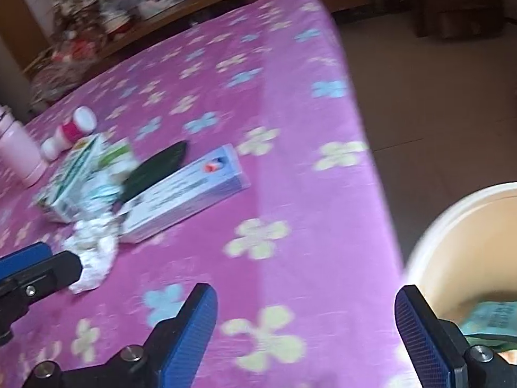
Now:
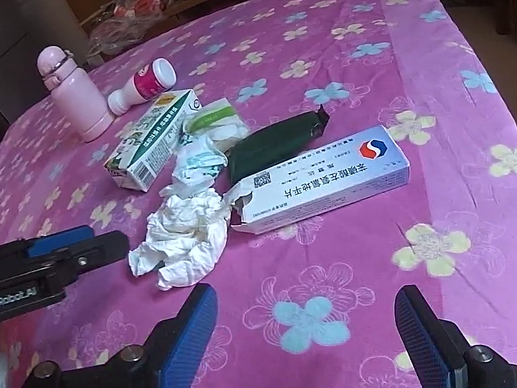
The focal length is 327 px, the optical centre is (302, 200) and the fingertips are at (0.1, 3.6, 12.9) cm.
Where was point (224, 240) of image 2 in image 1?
[114, 250]
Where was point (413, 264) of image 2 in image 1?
[241, 251]
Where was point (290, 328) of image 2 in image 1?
[154, 309]
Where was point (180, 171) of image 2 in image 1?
[83, 202]
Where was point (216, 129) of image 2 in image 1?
[114, 165]
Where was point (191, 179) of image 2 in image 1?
[91, 207]
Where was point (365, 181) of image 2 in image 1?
[205, 191]
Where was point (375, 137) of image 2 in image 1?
[219, 155]
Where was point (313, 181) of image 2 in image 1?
[170, 196]
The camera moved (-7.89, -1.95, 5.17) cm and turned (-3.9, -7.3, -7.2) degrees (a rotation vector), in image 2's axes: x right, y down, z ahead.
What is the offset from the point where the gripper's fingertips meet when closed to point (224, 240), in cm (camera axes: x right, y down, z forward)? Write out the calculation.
Same point in image 1: (114, 250)
Lens distortion: too large to triangulate
Depth by eye: about 20.5 cm
Right of the camera = (x - centre x) * depth / focal length = (224 - 302) * 20.5 / 327 = -4.9 cm
Down from the camera = (y - centre y) * depth / focal length = (240 - 200) * 20.5 / 327 = 2.5 cm
Offset = (right, down, depth) - fingertips = (-4.9, 2.5, 20.5) - (0.1, 3.6, 12.9) = (-5.0, -1.1, 7.6) cm
Between the fingers? no
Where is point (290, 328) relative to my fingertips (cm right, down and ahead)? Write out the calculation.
Same point in image 1: (154, 309)
Lens distortion: too large to triangulate
Depth by eye: about 17.1 cm
Right of the camera: about -0.7 cm
Down from the camera: about 7.0 cm
Offset = (right, down, depth) - fingertips = (-0.7, 7.0, 17.1) - (0.1, 3.6, 12.9) = (-0.8, 3.4, 4.2) cm
Between the fingers? no
